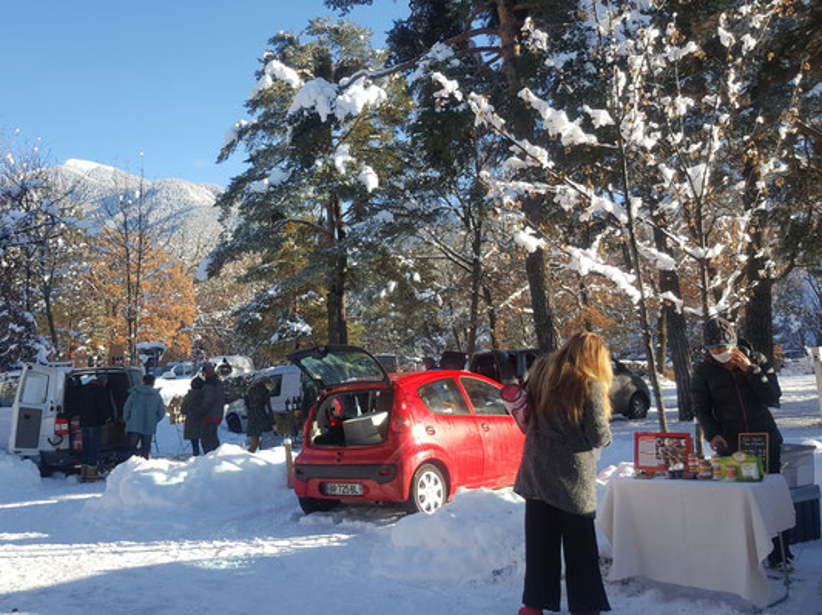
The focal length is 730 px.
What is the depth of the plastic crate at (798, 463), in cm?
582.4
